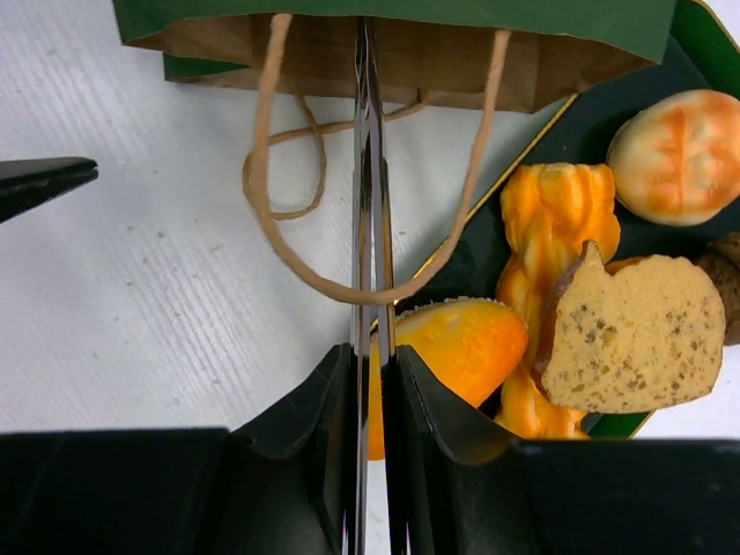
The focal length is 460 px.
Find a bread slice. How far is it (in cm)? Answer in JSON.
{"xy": [630, 340], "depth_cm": 23.7}
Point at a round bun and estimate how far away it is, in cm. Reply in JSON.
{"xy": [674, 156], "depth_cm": 24.4}
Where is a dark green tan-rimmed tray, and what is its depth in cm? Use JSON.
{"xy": [702, 54], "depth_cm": 27.6}
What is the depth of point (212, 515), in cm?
3.5
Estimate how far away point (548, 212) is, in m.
0.258
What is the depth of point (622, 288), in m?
0.233
